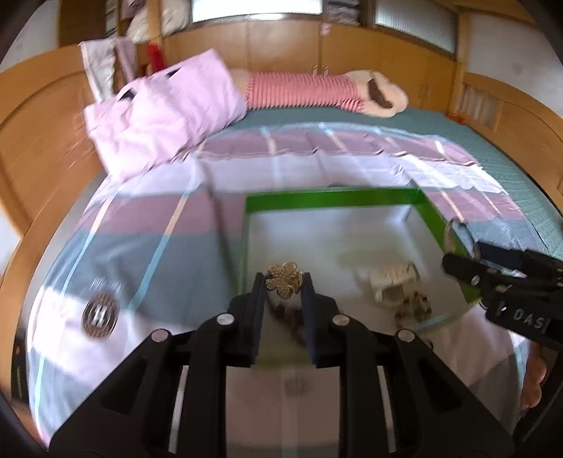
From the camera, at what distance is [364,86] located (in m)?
0.808

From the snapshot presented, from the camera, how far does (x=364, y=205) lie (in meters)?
0.313

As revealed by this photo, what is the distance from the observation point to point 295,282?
12.0 cm

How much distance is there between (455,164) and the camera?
1.716 feet

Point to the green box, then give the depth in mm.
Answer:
(330, 198), 300 mm

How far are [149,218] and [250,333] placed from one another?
0.387 meters

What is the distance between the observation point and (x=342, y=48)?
0.865m

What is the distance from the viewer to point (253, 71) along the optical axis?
3.079 ft

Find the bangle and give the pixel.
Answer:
(449, 234)

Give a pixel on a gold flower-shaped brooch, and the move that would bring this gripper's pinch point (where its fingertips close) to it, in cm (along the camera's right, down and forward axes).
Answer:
(284, 279), offset (0.2, -0.3, -0.9)

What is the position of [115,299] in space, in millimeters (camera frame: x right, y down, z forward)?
(-247, 112, 238)

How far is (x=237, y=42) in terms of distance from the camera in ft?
2.662

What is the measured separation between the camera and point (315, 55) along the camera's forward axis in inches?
35.42

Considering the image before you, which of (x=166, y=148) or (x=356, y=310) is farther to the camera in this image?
(x=166, y=148)

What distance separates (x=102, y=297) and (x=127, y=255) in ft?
0.289

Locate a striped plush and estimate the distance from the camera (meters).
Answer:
(310,90), 0.835 meters

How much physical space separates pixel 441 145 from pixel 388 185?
42.7 cm

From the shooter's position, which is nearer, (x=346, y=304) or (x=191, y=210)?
(x=346, y=304)

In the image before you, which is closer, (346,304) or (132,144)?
(346,304)

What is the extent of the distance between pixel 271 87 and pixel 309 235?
0.784 meters

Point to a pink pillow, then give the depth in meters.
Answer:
[162,116], 0.477 meters

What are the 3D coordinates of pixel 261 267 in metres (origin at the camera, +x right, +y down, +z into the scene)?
(-0.026, 0.058, 0.289)
